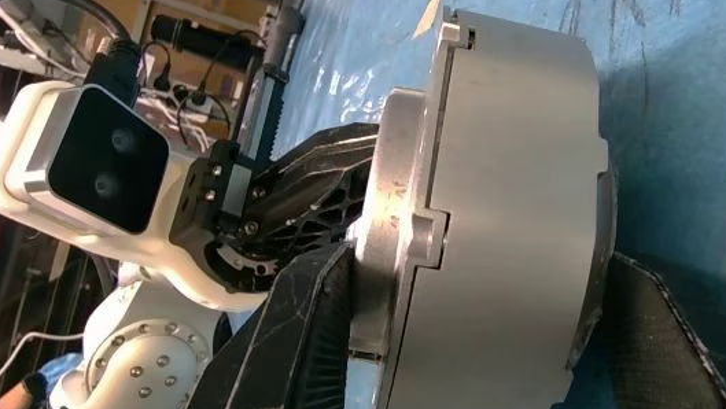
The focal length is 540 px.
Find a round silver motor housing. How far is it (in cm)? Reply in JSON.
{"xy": [487, 224], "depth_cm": 8.0}
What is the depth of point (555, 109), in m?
0.090
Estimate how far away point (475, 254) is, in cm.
8.0
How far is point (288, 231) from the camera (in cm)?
17.7
